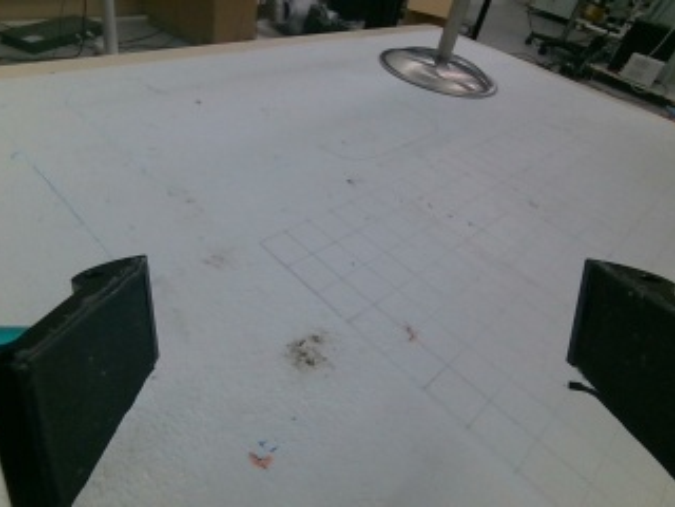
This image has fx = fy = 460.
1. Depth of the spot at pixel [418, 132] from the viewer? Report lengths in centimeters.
42.1
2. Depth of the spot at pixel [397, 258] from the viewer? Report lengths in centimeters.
27.2
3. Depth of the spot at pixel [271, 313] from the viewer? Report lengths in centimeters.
21.9
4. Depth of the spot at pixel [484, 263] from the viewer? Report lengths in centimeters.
28.9
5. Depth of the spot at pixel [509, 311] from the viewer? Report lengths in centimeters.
25.8
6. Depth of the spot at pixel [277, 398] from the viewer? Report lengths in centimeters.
18.6
